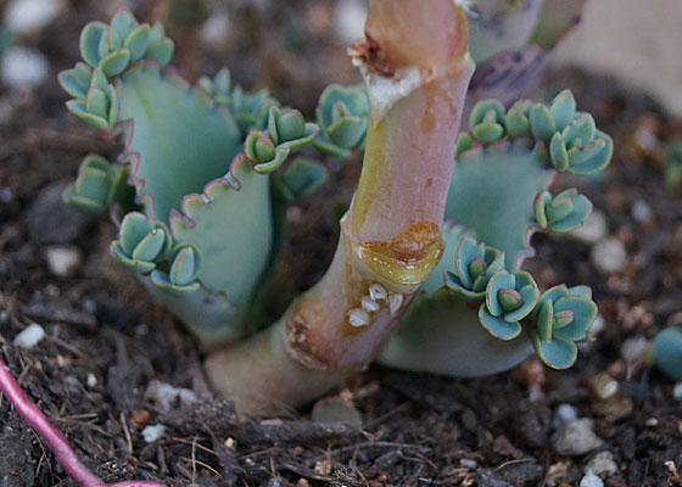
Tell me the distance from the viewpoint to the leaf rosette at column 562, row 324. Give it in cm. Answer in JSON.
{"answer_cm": 14.0}
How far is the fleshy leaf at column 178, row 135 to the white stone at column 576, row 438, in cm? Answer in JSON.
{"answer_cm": 6.6}
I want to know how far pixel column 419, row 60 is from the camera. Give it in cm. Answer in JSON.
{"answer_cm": 12.7}
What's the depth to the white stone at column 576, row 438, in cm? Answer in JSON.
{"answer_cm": 16.2}
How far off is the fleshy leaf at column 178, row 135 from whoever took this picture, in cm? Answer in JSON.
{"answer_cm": 15.7}
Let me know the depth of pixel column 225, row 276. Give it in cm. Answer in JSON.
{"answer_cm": 15.6}
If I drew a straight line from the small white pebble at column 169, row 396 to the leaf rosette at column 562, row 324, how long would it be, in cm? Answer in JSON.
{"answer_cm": 5.3}
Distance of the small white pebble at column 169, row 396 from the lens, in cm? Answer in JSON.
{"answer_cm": 16.0}
